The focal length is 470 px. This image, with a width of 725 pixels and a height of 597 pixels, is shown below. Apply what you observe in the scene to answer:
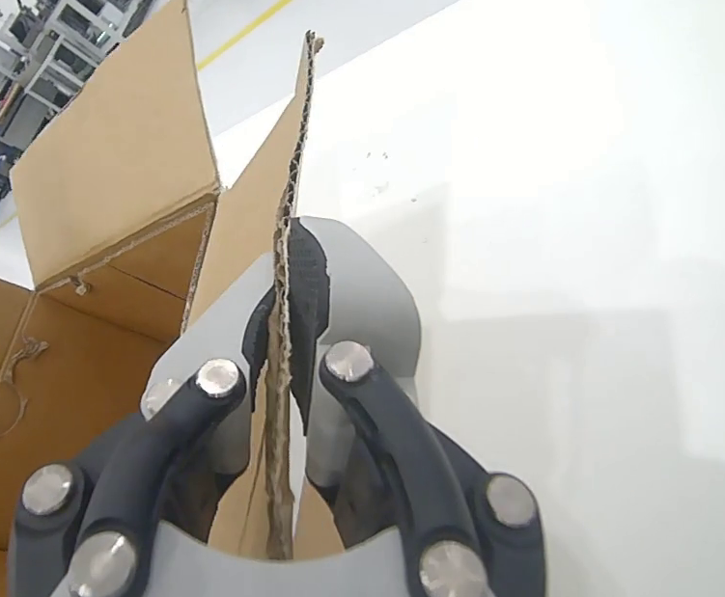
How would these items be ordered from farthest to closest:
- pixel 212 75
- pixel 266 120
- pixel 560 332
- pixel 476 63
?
pixel 212 75 → pixel 266 120 → pixel 476 63 → pixel 560 332

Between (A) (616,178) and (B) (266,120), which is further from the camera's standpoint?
(B) (266,120)

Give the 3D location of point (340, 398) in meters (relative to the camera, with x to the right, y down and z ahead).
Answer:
(-0.005, 0.018, 0.086)

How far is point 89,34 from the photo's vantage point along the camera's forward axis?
4066mm

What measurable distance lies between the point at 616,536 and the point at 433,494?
0.197m

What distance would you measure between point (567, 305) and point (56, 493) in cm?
25.9

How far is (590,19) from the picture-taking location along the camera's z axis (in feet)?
1.049

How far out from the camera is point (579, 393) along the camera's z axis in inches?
9.88

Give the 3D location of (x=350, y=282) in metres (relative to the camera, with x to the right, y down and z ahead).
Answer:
(-0.003, -0.004, 0.110)

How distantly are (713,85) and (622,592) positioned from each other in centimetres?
25.7

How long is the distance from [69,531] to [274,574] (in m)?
0.031

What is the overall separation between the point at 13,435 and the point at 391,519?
431mm

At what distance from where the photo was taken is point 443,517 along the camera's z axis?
6.9cm

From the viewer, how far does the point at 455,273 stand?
0.321 m

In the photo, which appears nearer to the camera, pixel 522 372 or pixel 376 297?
pixel 376 297

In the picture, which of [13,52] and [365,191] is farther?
[13,52]

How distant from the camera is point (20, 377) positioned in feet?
1.226

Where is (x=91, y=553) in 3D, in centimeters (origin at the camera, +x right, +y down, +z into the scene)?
(-3.4, 3.2, 5.5)

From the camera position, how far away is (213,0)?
2964 mm

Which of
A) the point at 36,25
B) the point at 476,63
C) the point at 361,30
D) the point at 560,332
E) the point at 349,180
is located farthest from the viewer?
the point at 36,25

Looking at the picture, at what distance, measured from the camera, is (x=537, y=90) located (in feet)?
1.079

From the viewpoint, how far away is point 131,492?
6.6 centimetres

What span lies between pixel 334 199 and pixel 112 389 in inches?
11.20
